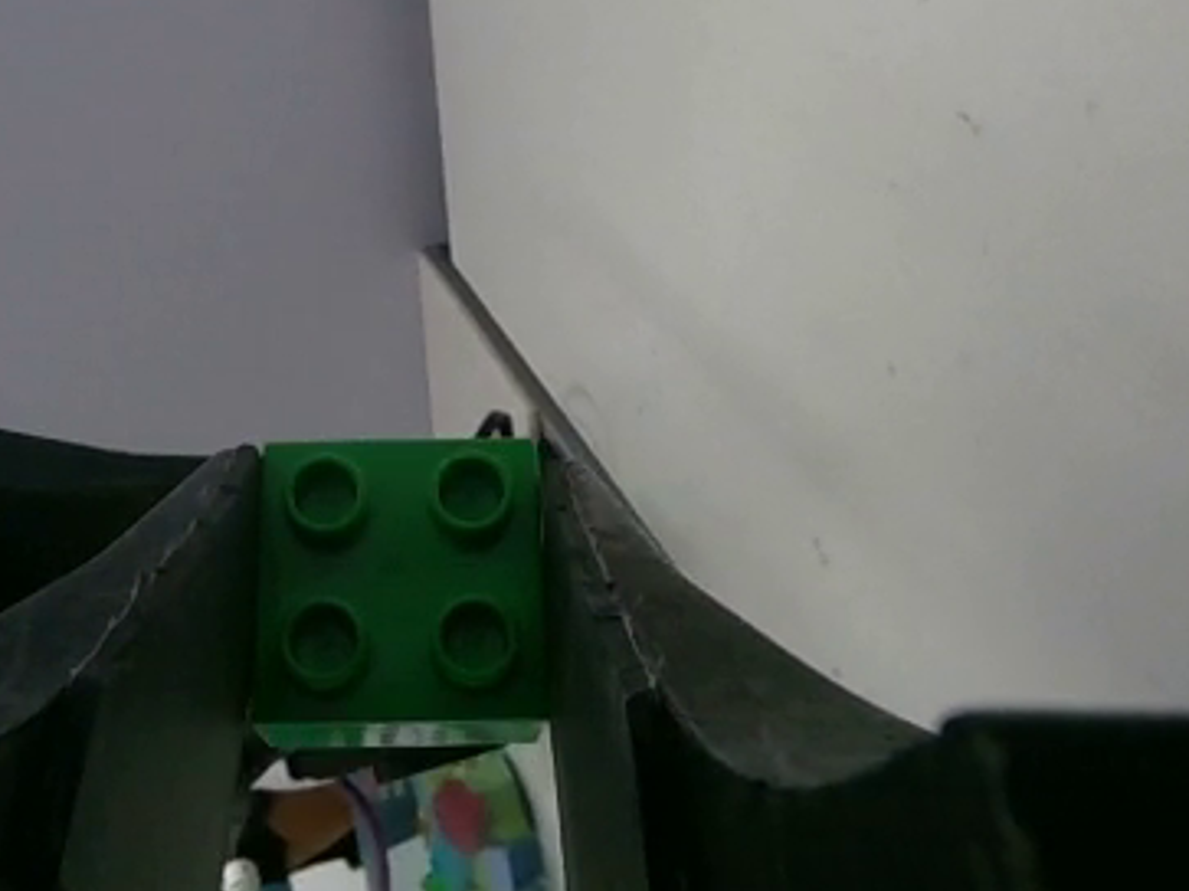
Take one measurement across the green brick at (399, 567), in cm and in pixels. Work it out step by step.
True size ~ 3.4 cm
Opposite edges: (397, 445), (402, 746)
Size in the image = sqrt((402 - 397)**2 + (746 - 445)**2) = 301 px
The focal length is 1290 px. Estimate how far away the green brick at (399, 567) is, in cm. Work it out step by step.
Distance from the camera = focal length * true size / size in the image = 1290 * 3.4 / 301 = 14.6 cm
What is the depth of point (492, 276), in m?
0.687
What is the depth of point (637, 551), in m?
0.109
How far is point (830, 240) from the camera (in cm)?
34.4
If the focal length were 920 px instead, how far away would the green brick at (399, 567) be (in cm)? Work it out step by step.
Distance from the camera = focal length * true size / size in the image = 920 * 3.4 / 301 = 10.4 cm
